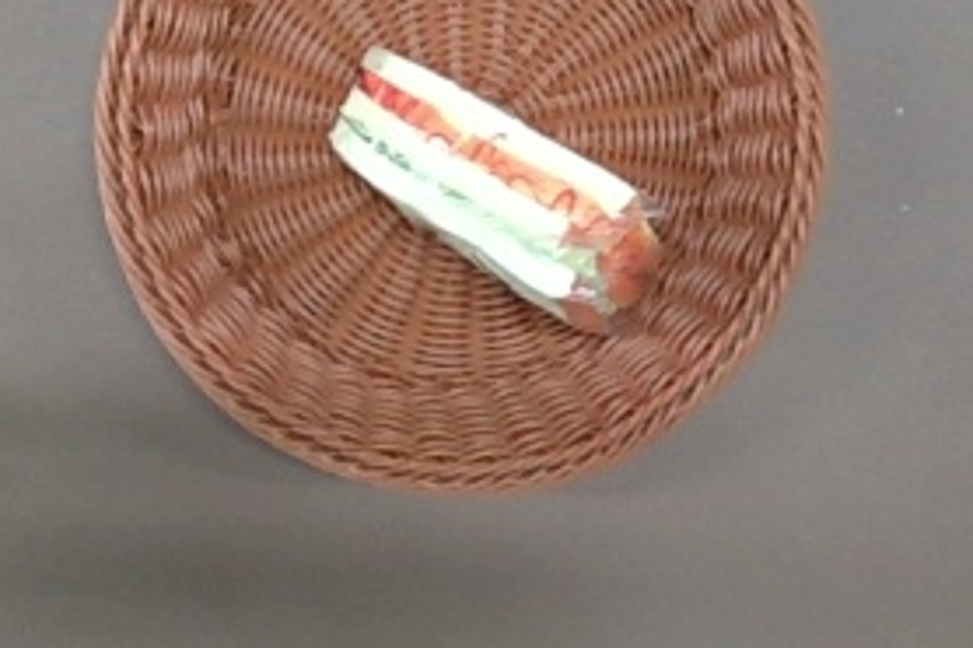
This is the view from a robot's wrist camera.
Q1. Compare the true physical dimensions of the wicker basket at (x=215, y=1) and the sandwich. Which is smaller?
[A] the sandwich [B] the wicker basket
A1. A

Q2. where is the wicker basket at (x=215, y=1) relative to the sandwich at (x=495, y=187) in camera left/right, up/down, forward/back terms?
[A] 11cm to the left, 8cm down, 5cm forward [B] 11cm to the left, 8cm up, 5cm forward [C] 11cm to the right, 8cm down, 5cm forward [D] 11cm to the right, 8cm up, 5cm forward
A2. B

